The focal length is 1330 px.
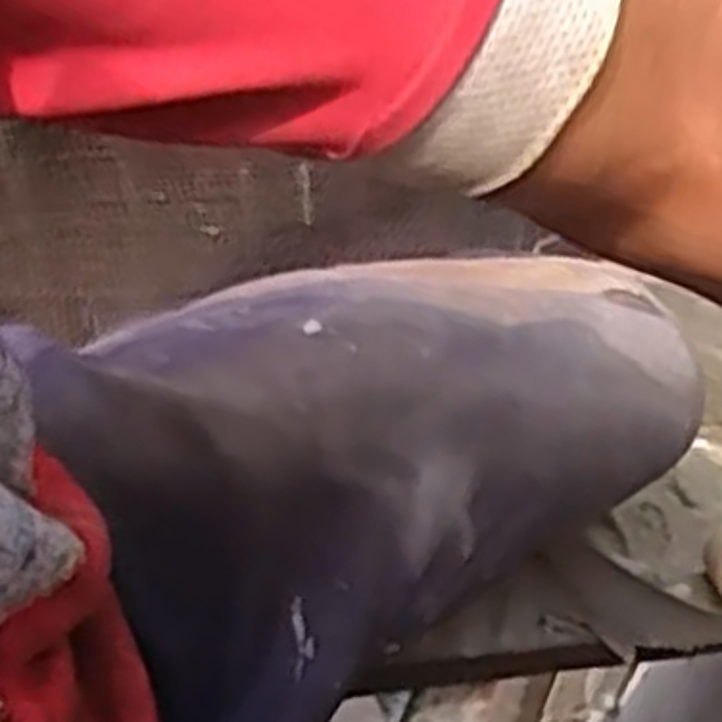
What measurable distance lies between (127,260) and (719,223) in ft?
2.59

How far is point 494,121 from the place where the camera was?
0.25 metres

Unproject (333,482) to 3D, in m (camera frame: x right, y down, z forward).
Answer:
(-0.012, 0.053, 0.573)

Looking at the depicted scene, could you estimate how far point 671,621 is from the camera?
2.833ft

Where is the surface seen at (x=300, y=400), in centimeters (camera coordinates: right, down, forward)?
(-2.6, 1.8, 58.1)

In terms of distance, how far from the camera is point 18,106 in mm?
268

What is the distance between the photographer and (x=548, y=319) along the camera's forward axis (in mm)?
612

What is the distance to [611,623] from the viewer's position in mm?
875

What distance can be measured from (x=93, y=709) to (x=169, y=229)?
0.54 metres

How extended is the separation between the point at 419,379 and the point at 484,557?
0.317 feet

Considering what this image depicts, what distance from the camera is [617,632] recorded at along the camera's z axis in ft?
2.90

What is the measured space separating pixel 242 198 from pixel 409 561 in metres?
0.47

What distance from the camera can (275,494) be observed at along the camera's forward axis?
574 millimetres

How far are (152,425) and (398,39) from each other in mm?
358

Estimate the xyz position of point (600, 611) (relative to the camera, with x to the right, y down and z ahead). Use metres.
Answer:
(0.159, 0.167, 0.874)

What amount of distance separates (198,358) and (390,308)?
3.50 inches

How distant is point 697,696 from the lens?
159.0 centimetres

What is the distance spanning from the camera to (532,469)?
604 millimetres
